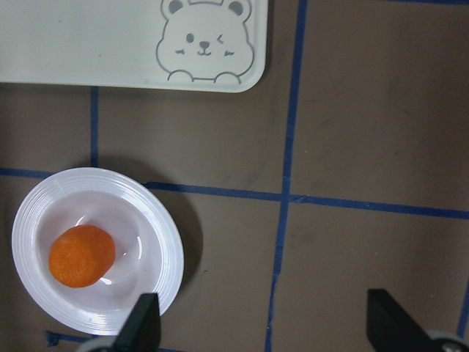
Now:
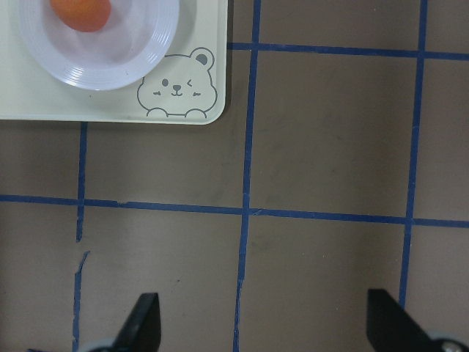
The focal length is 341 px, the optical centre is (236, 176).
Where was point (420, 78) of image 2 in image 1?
out of view
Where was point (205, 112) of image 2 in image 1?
[239, 76]
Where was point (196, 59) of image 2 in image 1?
[229, 7]
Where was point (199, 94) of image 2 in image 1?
[232, 53]
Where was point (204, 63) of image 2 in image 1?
[239, 13]
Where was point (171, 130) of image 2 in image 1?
[198, 98]
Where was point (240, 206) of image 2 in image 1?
[279, 191]
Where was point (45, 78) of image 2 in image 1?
[47, 32]
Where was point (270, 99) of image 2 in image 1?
[322, 60]
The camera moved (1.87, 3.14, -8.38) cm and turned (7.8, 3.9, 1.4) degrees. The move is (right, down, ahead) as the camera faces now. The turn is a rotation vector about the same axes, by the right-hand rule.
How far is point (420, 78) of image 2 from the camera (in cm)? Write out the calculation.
Match in image 1: out of view, so can't triangulate
Estimated depth: about 48.7 cm
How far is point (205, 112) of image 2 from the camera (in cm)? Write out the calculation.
Match in image 1: (239, 76)
Lens distortion: small
With the camera's turn undone = (239, 76) rotated by (-7.8, -3.9, -1.4) degrees = (214, 125)
Shift in y = 125 - 112 = 13 px
Pixels from centre = 125 - 176 = -51 px
Depth = (focal length * move down - pixels from centre * move ahead) / shift = (341 * 3.14 - (-51) * (-8.38)) / 13 = (1070.74 - 427.38) / 13 = 643.36 / 13 = 49.5 cm
